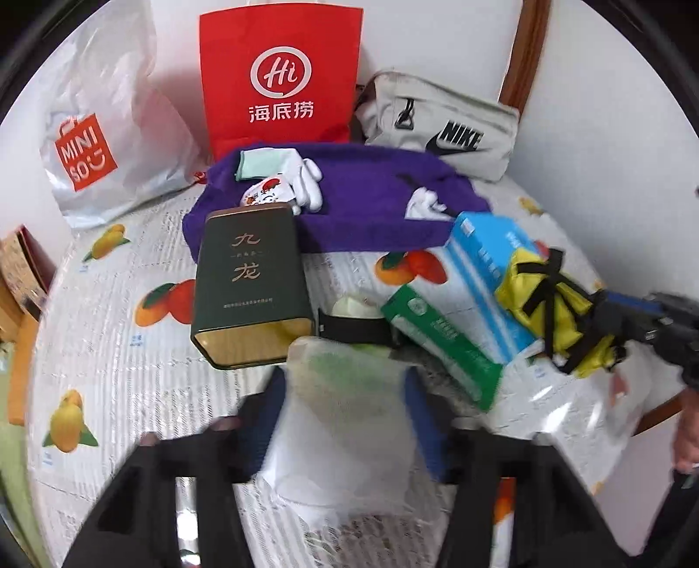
What's the depth of the green pack near <441, 341> in this frame?
Answer: 209 mm
What's the depth of the translucent white plastic pack near <345, 419> in this frame?
Answer: 154 mm
What's the depth of the purple towel near <362, 197> in this frame?
Answer: 336 mm
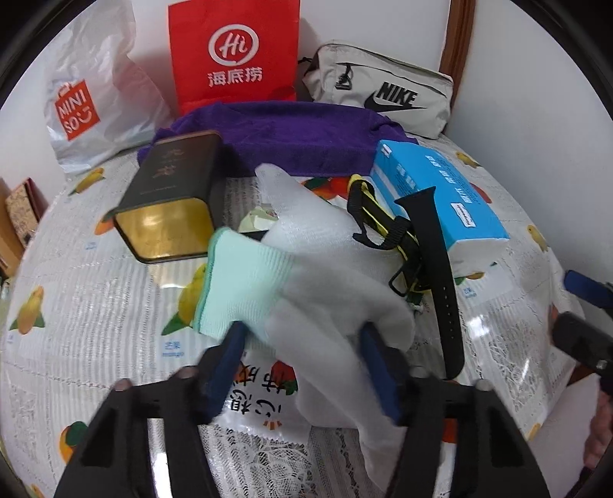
What's the depth of the dark gold tin near <172, 192> in this frame?
Answer: 137 mm
What's the depth of the white glove near <317, 291> in this frame?
Answer: 106 mm
What's the depth of point <182, 148> in this frame?
Answer: 175 mm
